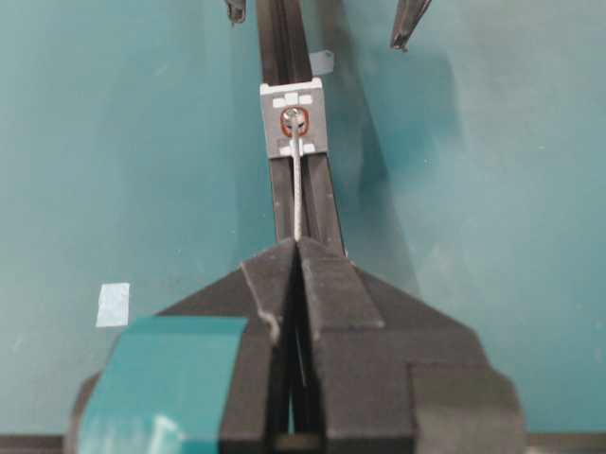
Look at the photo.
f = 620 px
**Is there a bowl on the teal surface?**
No, there is no bowl in view.

**The point at <67, 227> is how far from the camera?**
approx. 9 inches

**What distance is the white block seen at <295, 117> from the camera at?**
approx. 8 inches

**Range to the point at <597, 279>?**
approx. 8 inches

**How much distance separates the camera from the point at <47, 404>?**
approx. 8 inches

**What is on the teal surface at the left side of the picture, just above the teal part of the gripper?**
It is a small, flat white rectangle that looks like a piece of tape or paper.

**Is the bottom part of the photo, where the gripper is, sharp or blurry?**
Blurry

